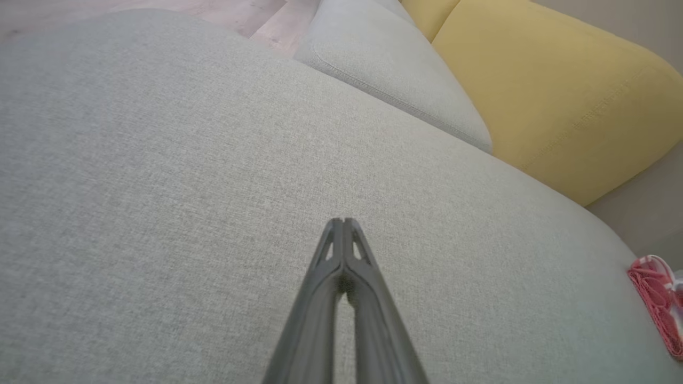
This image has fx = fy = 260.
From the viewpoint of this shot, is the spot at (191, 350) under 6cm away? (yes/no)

No

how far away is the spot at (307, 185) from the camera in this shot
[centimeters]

Approx. 21.6cm

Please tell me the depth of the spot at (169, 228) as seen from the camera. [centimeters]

Approx. 15.4cm

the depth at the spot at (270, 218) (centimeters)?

Approx. 18.4cm

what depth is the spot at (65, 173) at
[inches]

Approx. 5.8in

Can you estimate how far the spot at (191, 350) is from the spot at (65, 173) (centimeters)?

Approx. 12.9cm

